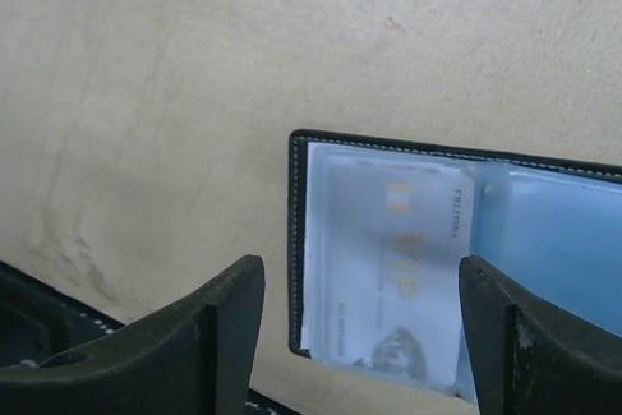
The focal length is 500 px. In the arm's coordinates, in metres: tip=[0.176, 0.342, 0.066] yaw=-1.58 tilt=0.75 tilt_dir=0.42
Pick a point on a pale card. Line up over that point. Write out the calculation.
Pale card: pixel (395, 271)
Where the gripper would land: (405, 231)
Gap right in the image ≈ -0.005 m
Gap up in the image ≈ -0.017 m
Image right, in the arm's axes = (cos(yaw), sin(yaw)) = (cos(-1.58), sin(-1.58)) = (-0.009, -1.000)
Image up, in the arm's axes = (-sin(yaw), cos(yaw)) = (1.000, -0.009)
Move = gap right × image right + gap up × image up = -0.005 × (-0.009, -1.000) + (-0.017) × (1.000, -0.009) = (-0.017, 0.005) m
New position = tip + move = (0.176, 0.342) + (-0.017, 0.005) = (0.159, 0.347) m
Distance to move = √((-0.017)² + 0.005²) = 0.018 m
Already lined up (within 0.02 m)? 0.018 < 0.02, so yes
